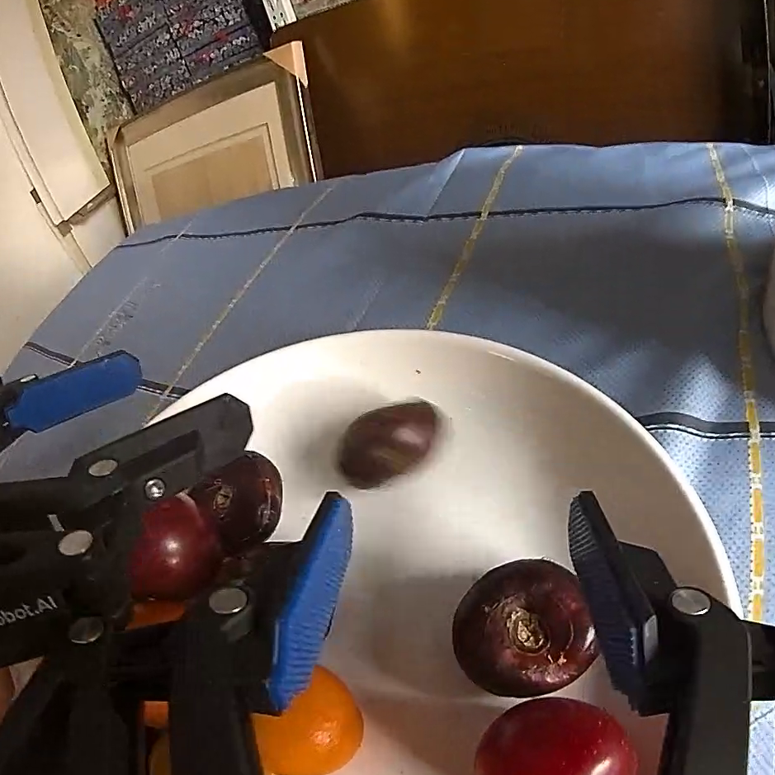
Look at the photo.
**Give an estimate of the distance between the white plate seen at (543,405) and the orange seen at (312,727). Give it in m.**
0.127 meters

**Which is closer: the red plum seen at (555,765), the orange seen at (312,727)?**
the red plum

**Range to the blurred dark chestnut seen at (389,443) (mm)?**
177 millimeters

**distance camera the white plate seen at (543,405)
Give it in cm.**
17.6 centimeters

